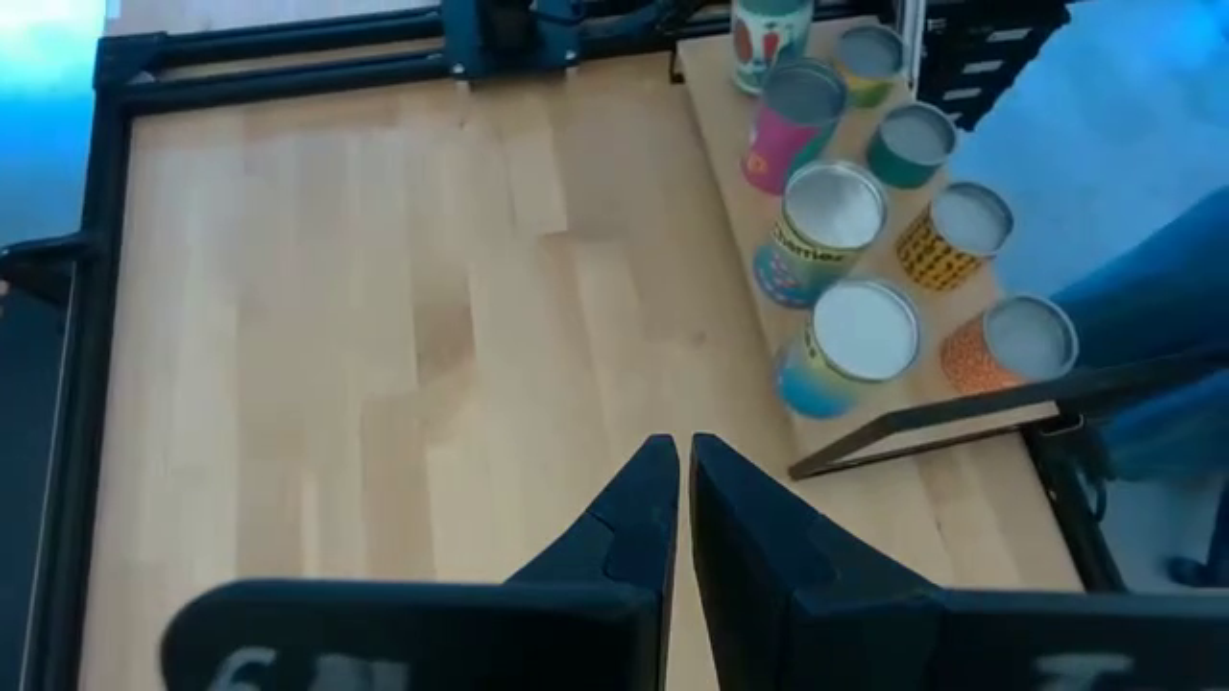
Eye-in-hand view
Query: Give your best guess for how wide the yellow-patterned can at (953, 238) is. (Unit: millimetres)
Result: 57 mm
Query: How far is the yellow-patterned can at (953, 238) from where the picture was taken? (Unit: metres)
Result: 0.444 m
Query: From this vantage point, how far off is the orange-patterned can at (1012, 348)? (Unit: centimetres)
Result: 41.4 cm
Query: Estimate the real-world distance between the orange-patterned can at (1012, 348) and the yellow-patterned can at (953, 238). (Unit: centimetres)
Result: 8.8 cm
